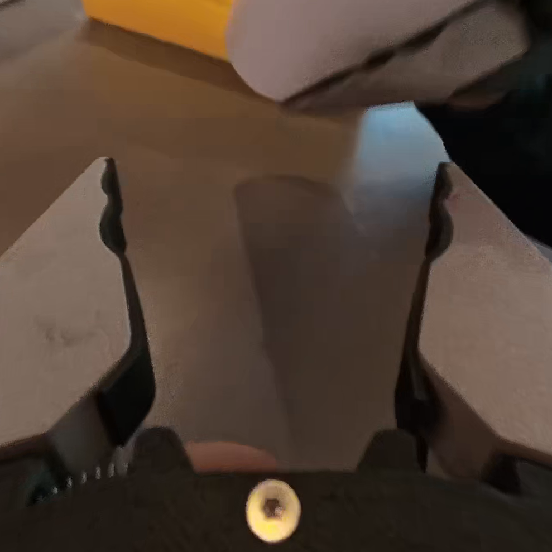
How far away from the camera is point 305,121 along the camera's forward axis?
1.162 feet

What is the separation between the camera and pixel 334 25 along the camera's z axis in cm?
12.2

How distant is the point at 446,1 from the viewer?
10.1 centimetres

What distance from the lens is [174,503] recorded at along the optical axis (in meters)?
0.056

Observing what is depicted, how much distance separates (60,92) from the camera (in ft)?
1.031

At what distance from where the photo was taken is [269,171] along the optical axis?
30.7 cm

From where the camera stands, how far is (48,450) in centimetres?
6.5

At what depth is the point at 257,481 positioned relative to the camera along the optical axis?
0.058m

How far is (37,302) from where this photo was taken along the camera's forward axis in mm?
82
